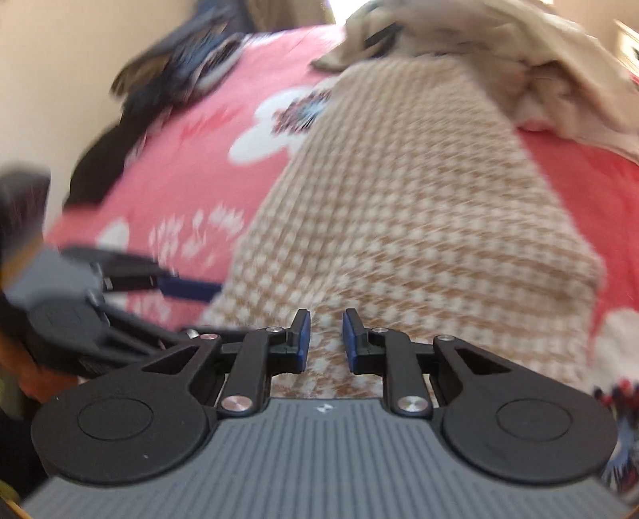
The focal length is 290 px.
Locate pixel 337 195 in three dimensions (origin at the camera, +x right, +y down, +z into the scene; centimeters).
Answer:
(1.2, -4.1, 22.5)

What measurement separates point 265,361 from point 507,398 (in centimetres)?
6.3

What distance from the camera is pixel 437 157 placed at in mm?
203

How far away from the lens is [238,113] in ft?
1.466

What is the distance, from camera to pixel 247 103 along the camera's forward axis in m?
0.463

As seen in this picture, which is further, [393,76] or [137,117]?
[137,117]

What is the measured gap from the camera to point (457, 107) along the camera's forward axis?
0.713 ft

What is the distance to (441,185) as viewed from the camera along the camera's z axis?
0.629 feet

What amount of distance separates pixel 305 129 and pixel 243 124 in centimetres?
12.3

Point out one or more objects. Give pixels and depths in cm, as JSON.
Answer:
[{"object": "knit garment", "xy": [419, 222], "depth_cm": 18.4}]

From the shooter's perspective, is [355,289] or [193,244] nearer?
[355,289]

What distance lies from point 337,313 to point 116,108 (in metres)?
1.572

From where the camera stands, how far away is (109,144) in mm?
477

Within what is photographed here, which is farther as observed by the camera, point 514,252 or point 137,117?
point 137,117

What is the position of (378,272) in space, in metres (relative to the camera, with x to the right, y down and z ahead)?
(0.034, 0.015, 0.177)

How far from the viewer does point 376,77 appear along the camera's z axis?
0.881 feet

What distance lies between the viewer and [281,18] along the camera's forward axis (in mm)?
1402

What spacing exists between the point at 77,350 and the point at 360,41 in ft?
1.718
